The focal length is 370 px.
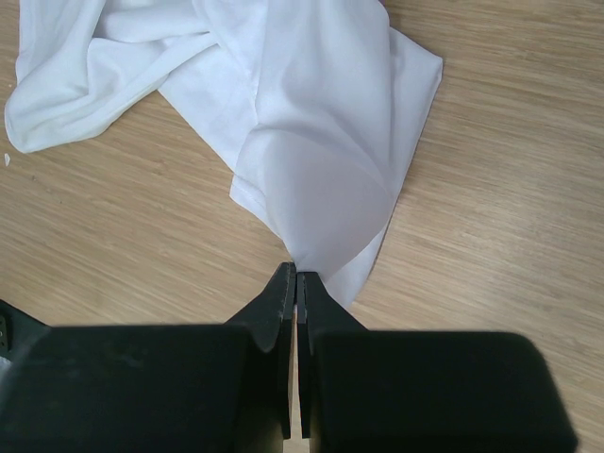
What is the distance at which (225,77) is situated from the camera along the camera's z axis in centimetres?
29.7

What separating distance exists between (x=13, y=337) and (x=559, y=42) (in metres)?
0.72

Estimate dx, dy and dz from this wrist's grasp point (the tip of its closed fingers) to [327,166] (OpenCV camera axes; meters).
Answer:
(0.015, -0.049, 0.042)

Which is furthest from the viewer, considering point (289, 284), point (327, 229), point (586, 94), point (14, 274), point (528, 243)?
point (14, 274)

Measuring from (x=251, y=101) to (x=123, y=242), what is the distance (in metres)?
0.23

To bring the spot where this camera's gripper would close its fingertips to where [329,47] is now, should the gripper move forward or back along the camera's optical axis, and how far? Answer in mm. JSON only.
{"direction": "forward", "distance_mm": 88}

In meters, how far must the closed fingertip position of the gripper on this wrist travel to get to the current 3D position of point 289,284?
0.03

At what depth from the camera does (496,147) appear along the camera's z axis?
249 millimetres

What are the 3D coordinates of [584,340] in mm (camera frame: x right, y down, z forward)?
(202, 82, 263)

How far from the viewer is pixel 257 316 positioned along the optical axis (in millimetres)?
90

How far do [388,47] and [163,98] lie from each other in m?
0.21

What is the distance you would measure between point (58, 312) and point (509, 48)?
1.890ft

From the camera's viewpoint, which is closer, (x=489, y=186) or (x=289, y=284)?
(x=289, y=284)

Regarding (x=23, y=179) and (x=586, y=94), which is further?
(x=23, y=179)

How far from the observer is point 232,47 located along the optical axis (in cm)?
26.1

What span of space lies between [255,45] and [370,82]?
8.6 centimetres

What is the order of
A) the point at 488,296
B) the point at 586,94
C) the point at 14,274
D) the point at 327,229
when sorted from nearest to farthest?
the point at 327,229, the point at 586,94, the point at 488,296, the point at 14,274

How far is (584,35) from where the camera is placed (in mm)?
217

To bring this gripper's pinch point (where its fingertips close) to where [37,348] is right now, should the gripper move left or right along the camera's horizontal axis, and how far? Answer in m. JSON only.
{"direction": "left", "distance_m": 0.022}

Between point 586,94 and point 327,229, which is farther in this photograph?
point 586,94

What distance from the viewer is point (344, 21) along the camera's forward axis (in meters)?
0.23

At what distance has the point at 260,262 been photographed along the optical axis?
348 mm

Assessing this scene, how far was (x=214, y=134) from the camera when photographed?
0.32 meters

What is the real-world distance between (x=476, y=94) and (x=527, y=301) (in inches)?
6.05

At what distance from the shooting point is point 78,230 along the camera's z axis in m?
0.43

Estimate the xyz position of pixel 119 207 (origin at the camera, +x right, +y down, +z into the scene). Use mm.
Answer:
(-198, -20, 395)

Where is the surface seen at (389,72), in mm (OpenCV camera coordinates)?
(56, -100, 238)
